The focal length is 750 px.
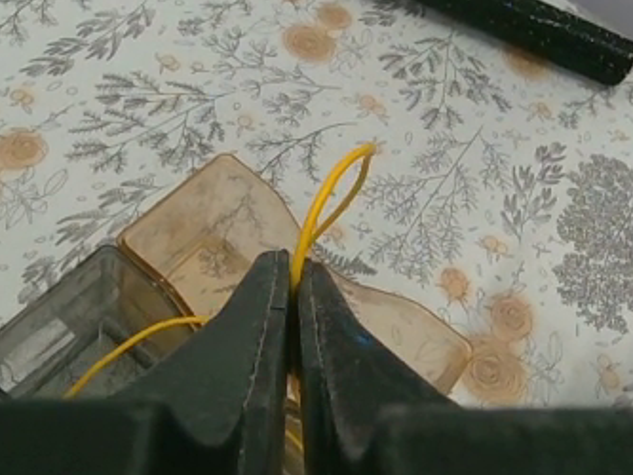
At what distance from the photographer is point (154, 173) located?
1.457ft

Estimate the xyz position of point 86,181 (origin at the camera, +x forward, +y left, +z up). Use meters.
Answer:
(0.428, 0.133, 0.033)

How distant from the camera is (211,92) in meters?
0.490

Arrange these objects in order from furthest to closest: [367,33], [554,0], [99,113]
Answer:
1. [554,0]
2. [367,33]
3. [99,113]

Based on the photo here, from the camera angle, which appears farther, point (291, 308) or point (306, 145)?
point (306, 145)

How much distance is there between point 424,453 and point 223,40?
513mm

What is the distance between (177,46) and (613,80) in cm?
34.3

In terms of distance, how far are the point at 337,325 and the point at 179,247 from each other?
0.278 meters

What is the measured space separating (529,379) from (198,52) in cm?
30.0

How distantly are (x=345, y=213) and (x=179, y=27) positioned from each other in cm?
18.2

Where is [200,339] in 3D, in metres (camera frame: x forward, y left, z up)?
(0.099, 0.015, -0.013)

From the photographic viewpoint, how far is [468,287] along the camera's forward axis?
46.0 centimetres

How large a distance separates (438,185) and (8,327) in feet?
0.962

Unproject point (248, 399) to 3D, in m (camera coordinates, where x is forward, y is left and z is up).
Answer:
(0.078, 0.007, -0.017)

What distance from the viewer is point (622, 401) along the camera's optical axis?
0.445 meters

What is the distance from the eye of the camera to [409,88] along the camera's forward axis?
543 millimetres

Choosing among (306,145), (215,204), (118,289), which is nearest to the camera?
(118,289)

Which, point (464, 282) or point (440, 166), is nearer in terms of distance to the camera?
point (464, 282)

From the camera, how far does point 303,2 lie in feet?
1.852

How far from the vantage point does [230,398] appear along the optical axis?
7.9cm

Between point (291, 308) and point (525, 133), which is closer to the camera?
point (291, 308)

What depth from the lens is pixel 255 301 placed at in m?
0.114

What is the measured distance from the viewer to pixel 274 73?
515 millimetres
